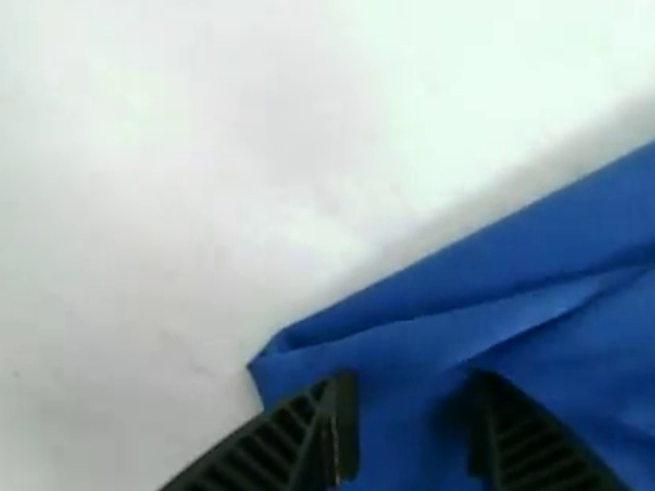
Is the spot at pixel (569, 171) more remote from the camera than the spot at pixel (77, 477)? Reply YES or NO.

NO

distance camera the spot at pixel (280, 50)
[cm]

around 12.4cm

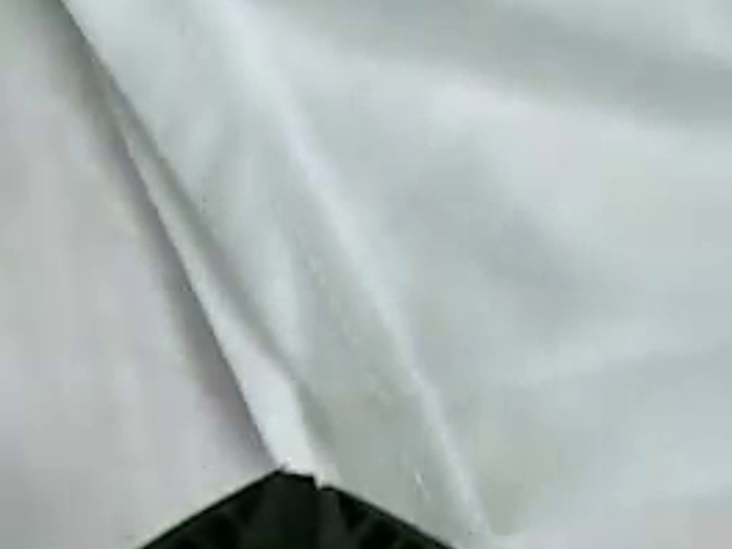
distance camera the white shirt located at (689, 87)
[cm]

around 17.4cm

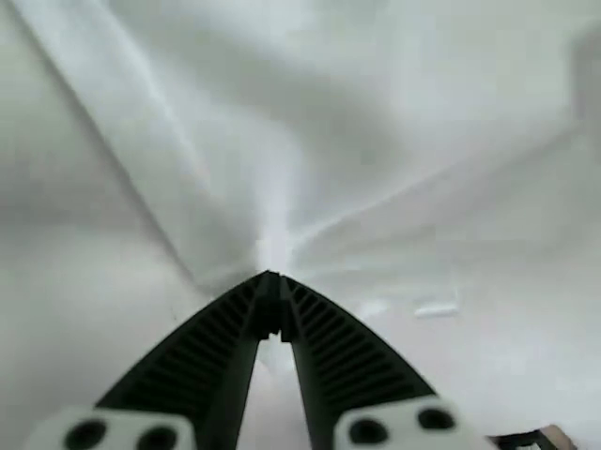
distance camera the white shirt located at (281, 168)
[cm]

around 12.7cm

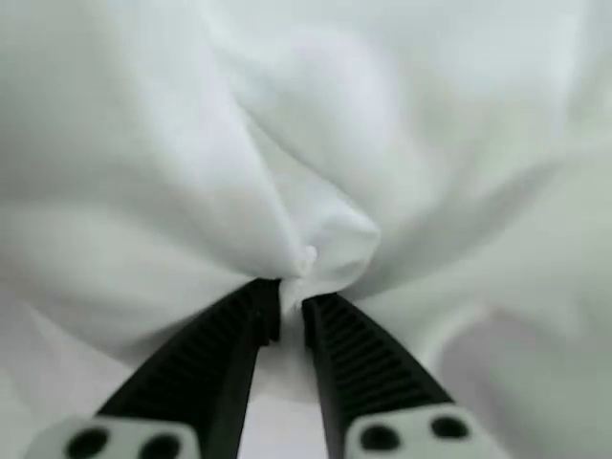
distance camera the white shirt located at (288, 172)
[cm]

around 13.6cm

